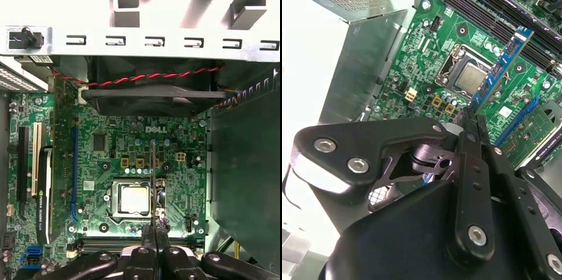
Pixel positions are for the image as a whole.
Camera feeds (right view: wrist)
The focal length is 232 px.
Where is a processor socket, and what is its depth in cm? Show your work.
Pixel: (468, 76)
Endpoints: (452, 91), (475, 51)
Apparent size = sqrt((475 - 452)**2 + (91 - 51)**2) = 46 px
True size ~ 5.0 cm
Depth = focal length * true size / apparent size = 232 * 5.0 / 46 = 25.2 cm
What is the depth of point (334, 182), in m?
0.068
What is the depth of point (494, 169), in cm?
11.4
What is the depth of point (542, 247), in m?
0.071
